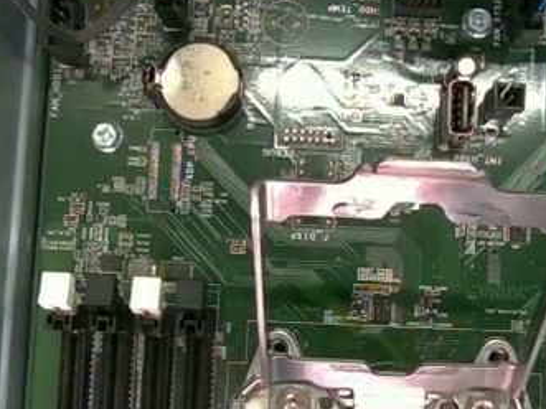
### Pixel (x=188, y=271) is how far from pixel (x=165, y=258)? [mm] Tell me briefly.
Around 7 millimeters.

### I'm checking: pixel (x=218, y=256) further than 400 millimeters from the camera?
No.

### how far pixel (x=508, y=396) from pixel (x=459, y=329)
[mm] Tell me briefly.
approx 21 millimeters

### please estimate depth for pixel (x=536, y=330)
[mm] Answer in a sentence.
I'd say 159 millimeters.

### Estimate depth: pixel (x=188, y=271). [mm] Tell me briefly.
About 169 millimeters.

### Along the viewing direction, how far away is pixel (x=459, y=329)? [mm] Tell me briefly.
About 161 millimeters.

